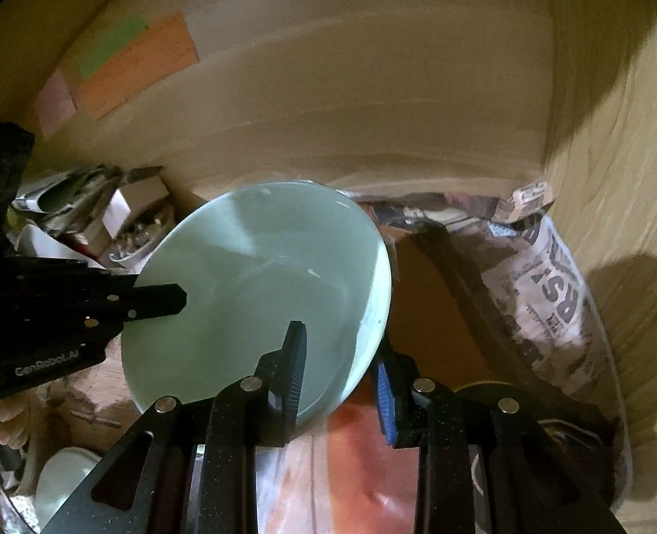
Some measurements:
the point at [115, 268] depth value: 11.7 inches
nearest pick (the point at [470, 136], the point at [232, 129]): the point at [470, 136]
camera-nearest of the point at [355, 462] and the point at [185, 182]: the point at [355, 462]
